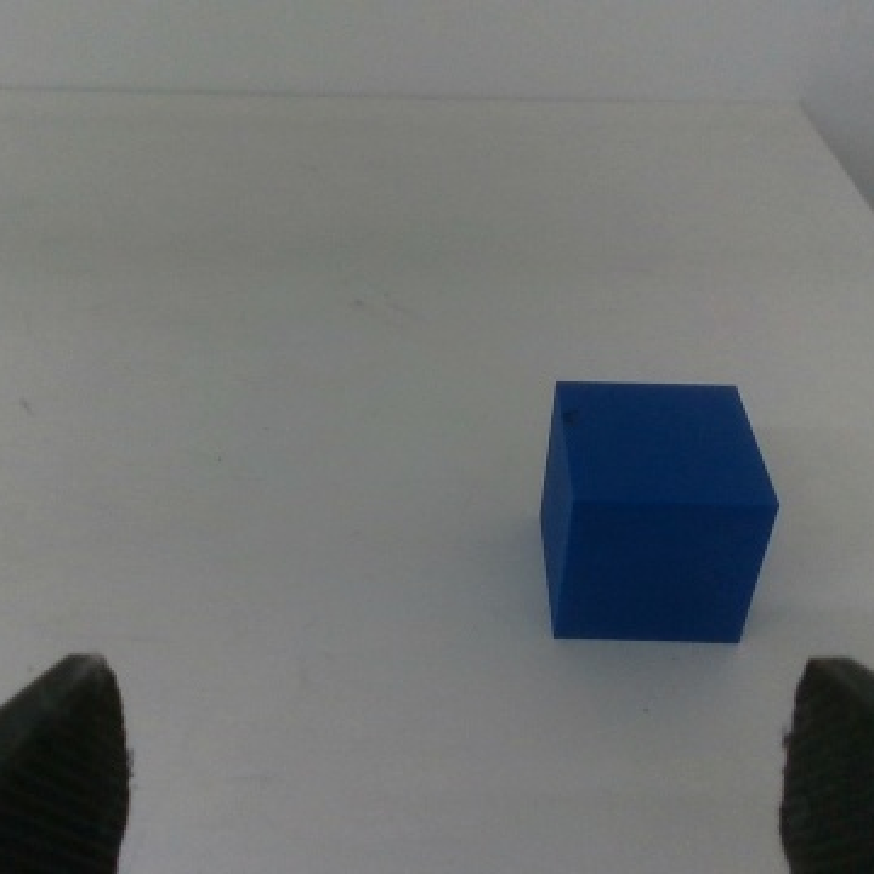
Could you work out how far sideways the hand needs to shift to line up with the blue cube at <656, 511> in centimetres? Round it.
right: 6
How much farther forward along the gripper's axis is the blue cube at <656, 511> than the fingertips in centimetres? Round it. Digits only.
15
